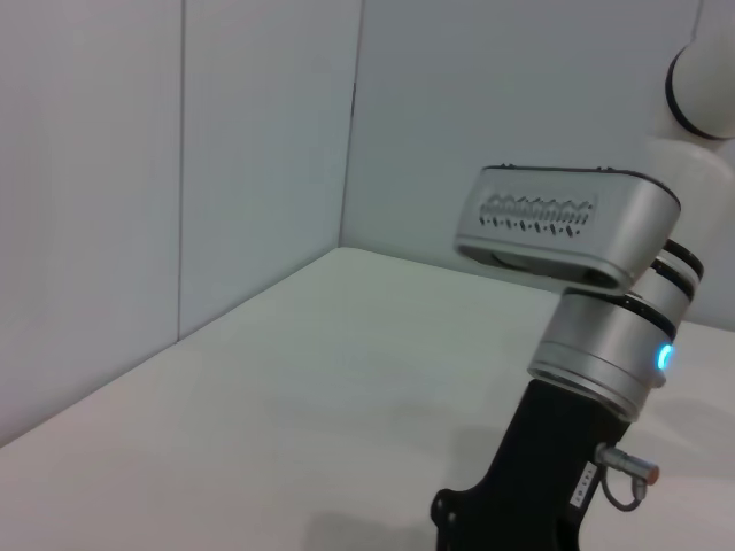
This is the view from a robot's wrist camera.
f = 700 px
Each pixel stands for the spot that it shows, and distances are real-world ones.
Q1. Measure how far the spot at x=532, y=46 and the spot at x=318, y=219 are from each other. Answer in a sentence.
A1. A straight line from the spot at x=532, y=46 to the spot at x=318, y=219 would be 33.7 centimeters long.

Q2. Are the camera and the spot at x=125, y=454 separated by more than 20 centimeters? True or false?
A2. True

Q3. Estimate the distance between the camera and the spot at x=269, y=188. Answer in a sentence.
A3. The spot at x=269, y=188 appears at a camera distance of 77.0 centimeters.

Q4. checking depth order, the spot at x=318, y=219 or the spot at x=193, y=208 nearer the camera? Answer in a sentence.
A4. The spot at x=318, y=219 and the spot at x=193, y=208 differ in depth, and the closer of them is the spot at x=193, y=208.

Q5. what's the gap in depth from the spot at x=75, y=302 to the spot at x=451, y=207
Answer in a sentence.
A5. Taking the spot at x=75, y=302 as the reference, the spot at x=451, y=207 is farther away by 40.1 centimeters.

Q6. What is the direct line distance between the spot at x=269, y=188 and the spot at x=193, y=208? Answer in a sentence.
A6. The straight-line distance between the spot at x=269, y=188 and the spot at x=193, y=208 is 14.1 centimeters.

